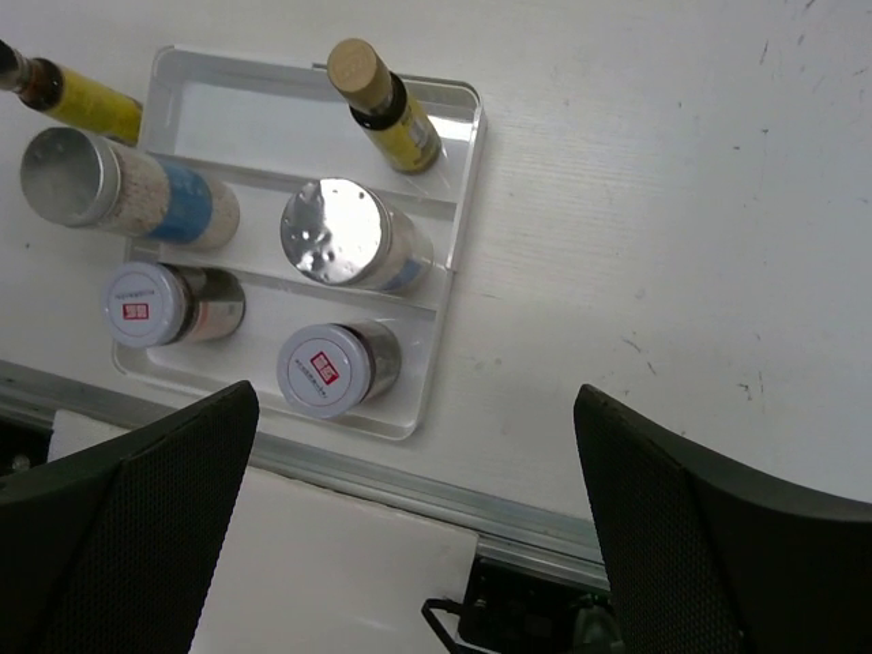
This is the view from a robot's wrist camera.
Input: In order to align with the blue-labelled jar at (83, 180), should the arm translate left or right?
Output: For the blue-labelled jar at (83, 180), it's left.
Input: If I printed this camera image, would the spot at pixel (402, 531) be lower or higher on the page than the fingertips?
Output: The spot at pixel (402, 531) is lower in the camera image.
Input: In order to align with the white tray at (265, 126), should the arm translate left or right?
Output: For the white tray at (265, 126), it's left.
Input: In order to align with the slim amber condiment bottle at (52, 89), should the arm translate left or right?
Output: For the slim amber condiment bottle at (52, 89), it's left.
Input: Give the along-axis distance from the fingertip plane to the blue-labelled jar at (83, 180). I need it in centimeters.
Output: Still 18.1 centimeters.
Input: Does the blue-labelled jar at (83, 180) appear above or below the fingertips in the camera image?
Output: In the camera image, the blue-labelled jar at (83, 180) is above the fingertips.
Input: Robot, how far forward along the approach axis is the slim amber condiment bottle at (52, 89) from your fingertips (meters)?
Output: About 0.282 meters, forward only.
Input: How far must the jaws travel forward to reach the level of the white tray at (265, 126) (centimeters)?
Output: About 33.3 centimeters.
